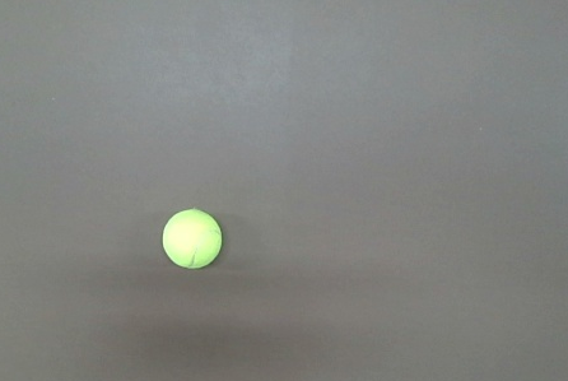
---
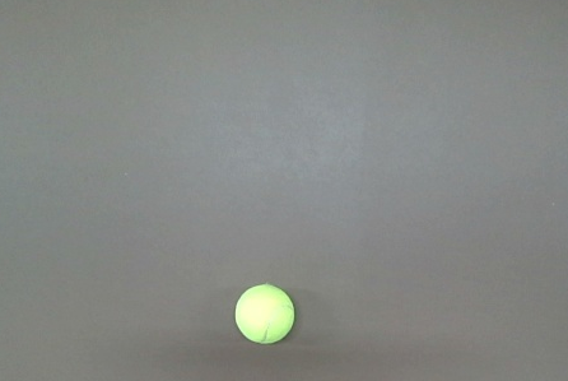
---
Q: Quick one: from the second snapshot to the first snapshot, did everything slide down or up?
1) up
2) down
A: 1) up
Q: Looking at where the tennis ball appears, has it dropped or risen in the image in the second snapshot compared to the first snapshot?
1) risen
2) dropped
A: 2) dropped
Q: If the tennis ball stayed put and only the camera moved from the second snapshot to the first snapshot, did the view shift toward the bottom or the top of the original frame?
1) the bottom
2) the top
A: 1) the bottom
